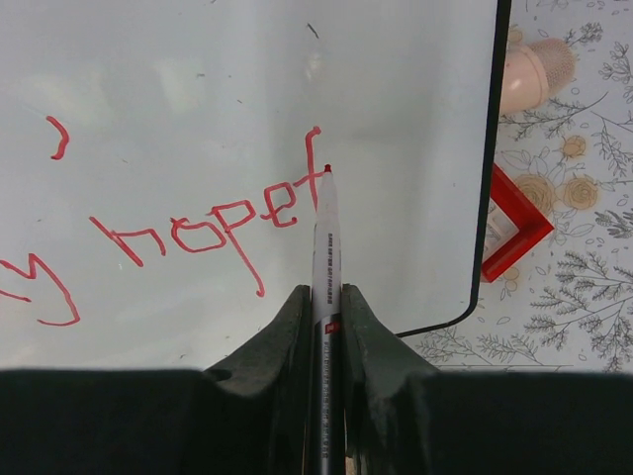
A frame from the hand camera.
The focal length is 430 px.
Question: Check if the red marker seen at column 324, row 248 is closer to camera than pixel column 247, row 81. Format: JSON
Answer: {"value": true}

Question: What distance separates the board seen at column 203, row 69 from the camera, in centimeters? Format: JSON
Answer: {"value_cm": 17.5}

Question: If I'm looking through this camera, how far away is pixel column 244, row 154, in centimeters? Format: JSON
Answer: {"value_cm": 20.5}

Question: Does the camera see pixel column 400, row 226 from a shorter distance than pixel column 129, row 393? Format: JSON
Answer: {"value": false}

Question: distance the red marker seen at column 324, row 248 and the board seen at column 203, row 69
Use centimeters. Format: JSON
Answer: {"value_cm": 9.0}

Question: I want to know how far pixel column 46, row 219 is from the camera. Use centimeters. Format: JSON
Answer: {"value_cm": 21.8}

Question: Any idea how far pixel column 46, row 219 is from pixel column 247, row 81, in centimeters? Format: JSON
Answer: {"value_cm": 12.6}

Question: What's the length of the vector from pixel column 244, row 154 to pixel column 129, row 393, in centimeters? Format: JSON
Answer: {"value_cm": 18.1}

